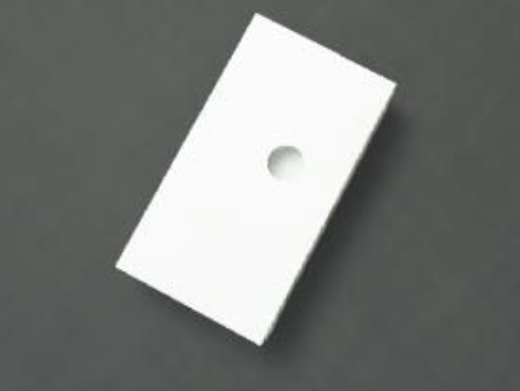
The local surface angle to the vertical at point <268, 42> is 90°.
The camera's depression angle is 83°.
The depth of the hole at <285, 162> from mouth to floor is 1cm.
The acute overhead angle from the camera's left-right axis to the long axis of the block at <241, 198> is 62°.
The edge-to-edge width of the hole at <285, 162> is 1cm.
